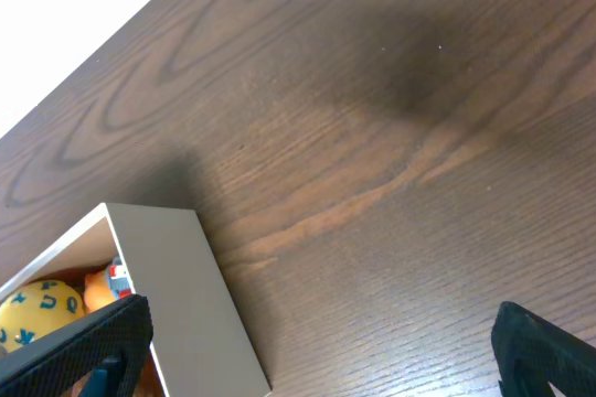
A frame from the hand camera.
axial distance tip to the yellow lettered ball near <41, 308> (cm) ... 15.7
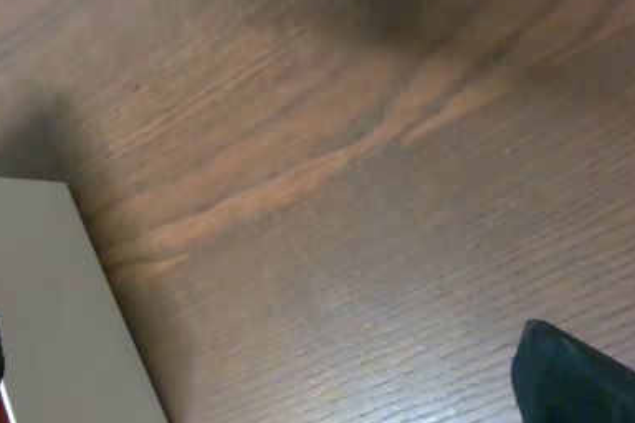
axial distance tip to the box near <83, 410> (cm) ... 11.6
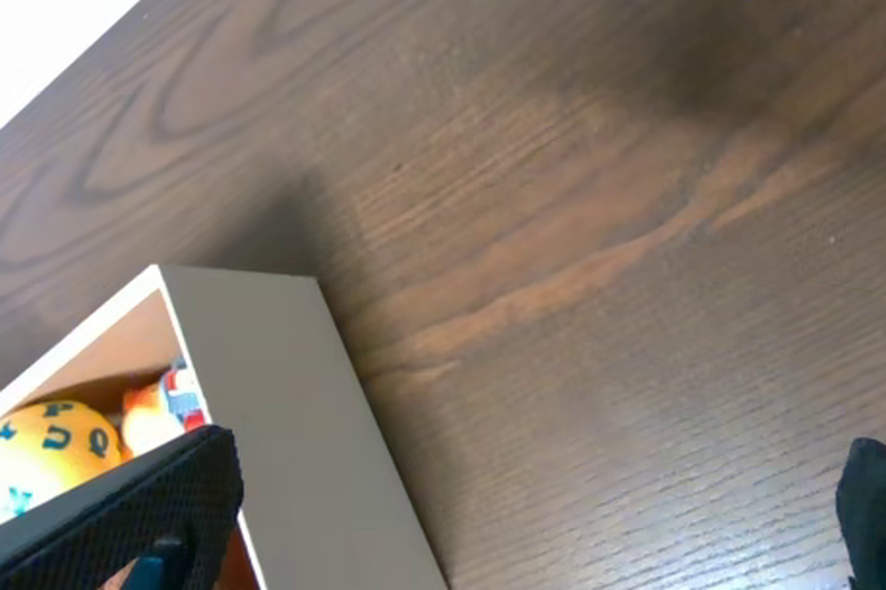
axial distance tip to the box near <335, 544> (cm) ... 11.6
